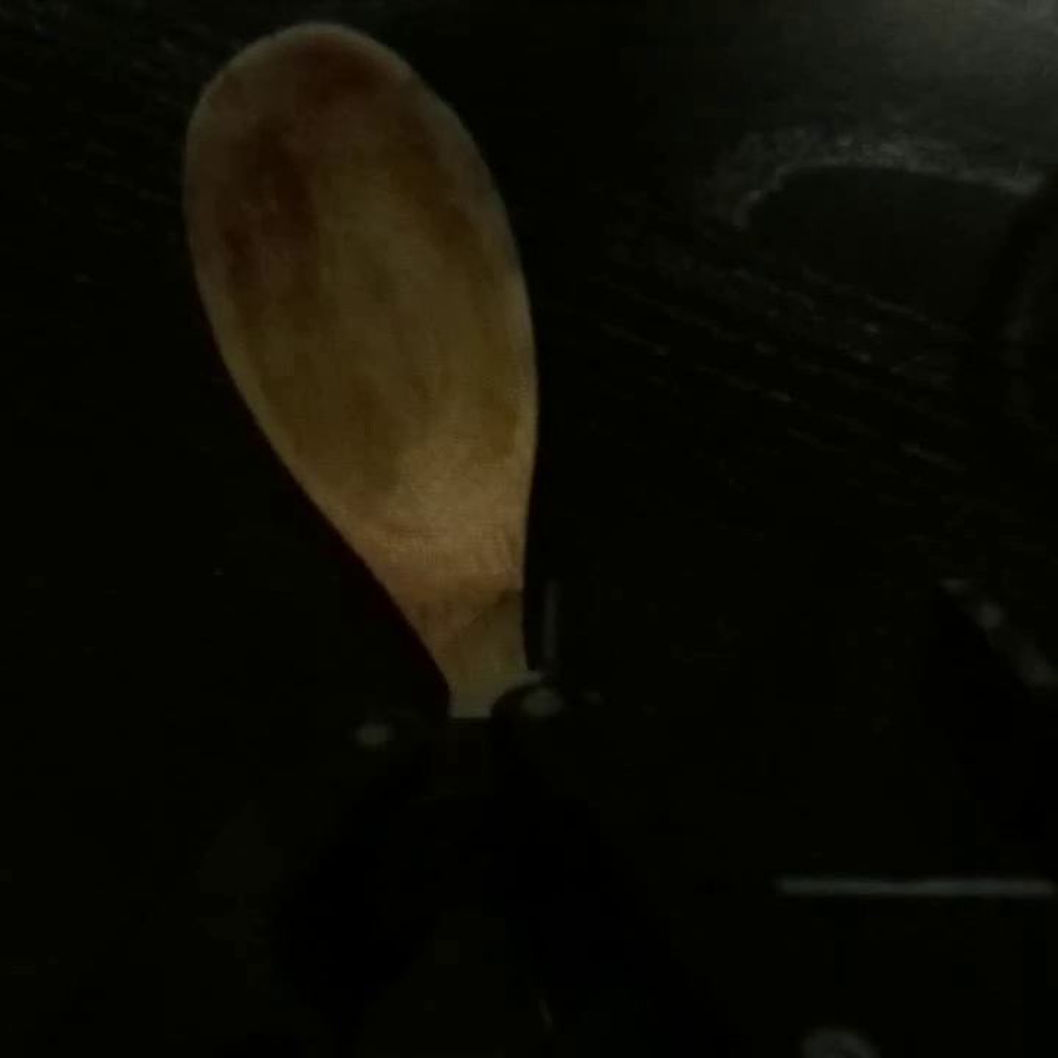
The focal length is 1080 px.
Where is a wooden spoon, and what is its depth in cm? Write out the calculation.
Pixel: (347, 215)
Edges: (255, 417), (529, 322)
Size in the image = √((529 − 255)² + (417 − 322)²) = 290 px
True size ≈ 4.6 cm
Distance from the camera = focal length × true size / size in the image = 1080 × 4.6 / 290 = 17.1 cm
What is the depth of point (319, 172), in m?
0.159
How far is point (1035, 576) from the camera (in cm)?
19.2
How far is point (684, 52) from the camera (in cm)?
16.6
